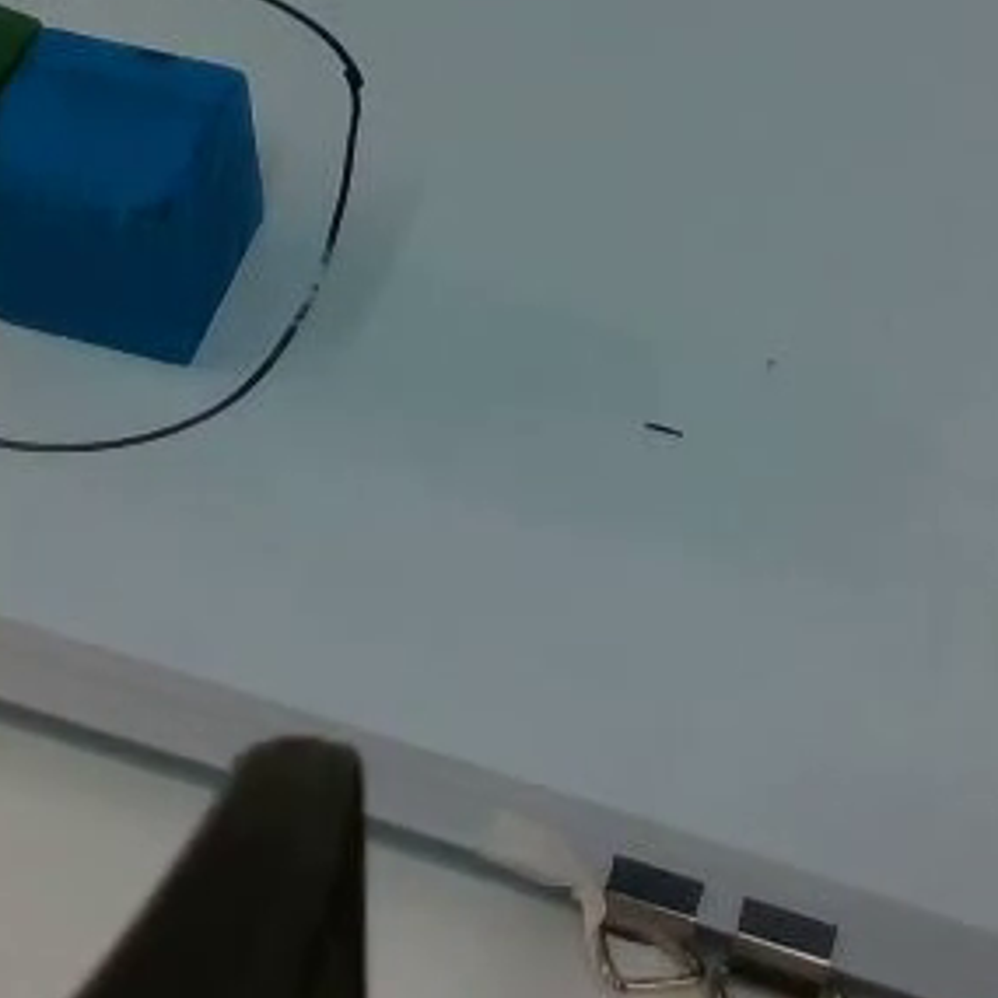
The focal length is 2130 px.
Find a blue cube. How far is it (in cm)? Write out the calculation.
Location: (103, 180)
Edges: (71, 337), (143, 49)
Apparent span = √((143 - 71)² + (337 - 49)²) = 297 px
True span ≈ 6.7 cm
Depth = focal length × true span / apparent span = 2130 × 6.7 / 297 = 48.1 cm
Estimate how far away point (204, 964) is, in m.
0.090
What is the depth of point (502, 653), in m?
0.438
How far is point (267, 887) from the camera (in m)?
0.097
